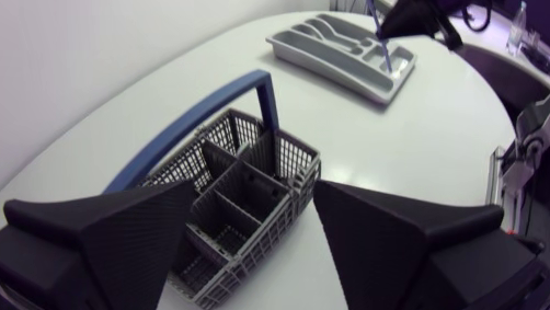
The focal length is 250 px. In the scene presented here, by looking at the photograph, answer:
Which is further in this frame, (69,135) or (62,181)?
(69,135)

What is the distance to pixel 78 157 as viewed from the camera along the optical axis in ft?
1.442

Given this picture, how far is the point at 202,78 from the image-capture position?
0.600m

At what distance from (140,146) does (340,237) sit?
0.482m

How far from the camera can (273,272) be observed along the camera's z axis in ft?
1.037

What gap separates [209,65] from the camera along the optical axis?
63.9cm

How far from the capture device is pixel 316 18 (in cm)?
69.5

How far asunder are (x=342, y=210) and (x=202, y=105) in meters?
0.154

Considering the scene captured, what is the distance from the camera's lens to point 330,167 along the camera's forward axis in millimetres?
421

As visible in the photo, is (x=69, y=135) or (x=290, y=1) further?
(x=290, y=1)

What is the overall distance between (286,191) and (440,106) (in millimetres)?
487

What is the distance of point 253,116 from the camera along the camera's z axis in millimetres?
329

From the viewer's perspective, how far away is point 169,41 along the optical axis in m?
0.641

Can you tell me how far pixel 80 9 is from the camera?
1.225 feet

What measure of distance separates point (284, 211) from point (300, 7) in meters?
1.106

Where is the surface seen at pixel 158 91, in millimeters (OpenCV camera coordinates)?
(-300, -159, 574)

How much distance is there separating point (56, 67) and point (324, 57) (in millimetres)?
702

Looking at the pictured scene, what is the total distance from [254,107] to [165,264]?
1.524ft

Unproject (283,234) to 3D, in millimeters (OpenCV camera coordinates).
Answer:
(13, 113, 338)

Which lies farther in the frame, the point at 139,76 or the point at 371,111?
the point at 139,76

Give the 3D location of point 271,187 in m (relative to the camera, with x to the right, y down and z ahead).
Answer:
(-0.004, 0.039, 0.290)

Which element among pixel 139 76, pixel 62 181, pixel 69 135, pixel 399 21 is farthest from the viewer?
pixel 139 76

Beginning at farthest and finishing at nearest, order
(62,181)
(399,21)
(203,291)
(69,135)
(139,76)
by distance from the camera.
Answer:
(139,76)
(69,135)
(62,181)
(399,21)
(203,291)
